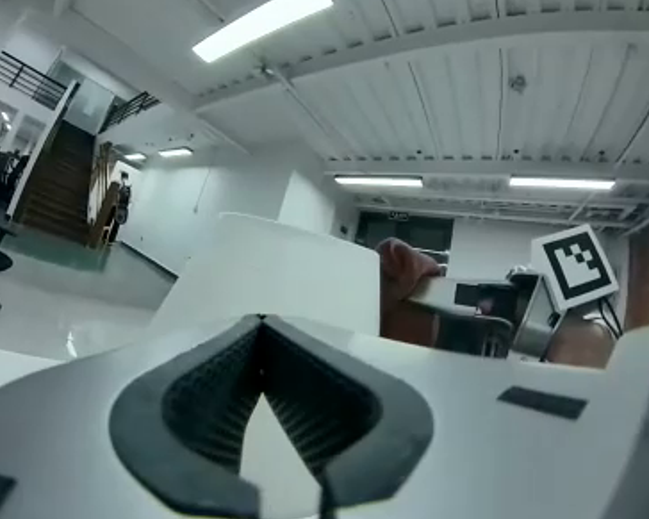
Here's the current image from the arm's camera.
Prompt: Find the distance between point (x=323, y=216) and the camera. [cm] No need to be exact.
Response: 426cm

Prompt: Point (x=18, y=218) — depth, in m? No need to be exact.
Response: 2.43m

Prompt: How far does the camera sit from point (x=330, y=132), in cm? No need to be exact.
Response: 319cm

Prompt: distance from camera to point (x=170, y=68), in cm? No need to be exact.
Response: 221cm

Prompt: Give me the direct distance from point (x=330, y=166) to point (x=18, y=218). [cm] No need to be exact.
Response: 505cm

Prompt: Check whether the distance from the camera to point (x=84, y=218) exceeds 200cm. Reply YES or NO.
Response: YES

